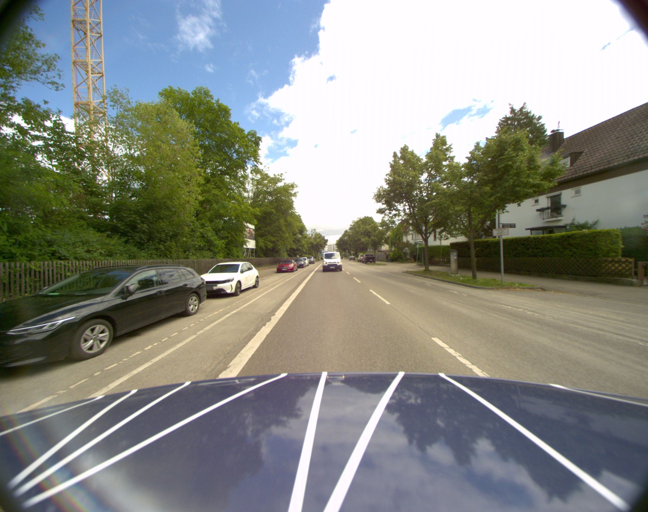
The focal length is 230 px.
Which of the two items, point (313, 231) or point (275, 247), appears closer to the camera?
point (275, 247)

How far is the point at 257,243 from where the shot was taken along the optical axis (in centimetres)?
3231

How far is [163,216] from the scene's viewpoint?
475 inches

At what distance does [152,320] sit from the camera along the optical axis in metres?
4.97

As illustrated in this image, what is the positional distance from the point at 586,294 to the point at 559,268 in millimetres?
3685

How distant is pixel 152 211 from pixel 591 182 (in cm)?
2624

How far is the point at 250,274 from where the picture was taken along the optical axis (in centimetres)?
1130

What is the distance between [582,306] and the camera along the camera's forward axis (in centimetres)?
691

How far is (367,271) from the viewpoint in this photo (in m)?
21.8

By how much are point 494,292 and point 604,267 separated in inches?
185

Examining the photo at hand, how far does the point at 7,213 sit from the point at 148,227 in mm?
4173

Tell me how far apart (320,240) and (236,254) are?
183ft

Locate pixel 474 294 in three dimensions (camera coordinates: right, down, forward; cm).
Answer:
(594, 143, 904)

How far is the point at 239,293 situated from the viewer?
9.91 meters

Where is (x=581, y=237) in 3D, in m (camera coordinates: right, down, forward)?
(11.50, -0.95, 10.22)

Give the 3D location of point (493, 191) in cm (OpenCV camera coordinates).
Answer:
(806, -321, 1091)

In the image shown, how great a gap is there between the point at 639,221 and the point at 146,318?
75.5ft

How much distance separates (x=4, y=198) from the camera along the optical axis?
21.0 feet

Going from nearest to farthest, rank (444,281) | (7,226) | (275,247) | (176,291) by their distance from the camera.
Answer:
(176,291) → (7,226) → (444,281) → (275,247)

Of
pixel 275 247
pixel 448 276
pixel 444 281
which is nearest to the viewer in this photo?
pixel 444 281

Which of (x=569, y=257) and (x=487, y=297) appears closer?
(x=487, y=297)

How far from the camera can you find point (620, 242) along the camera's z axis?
11.9 metres

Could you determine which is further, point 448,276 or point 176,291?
point 448,276
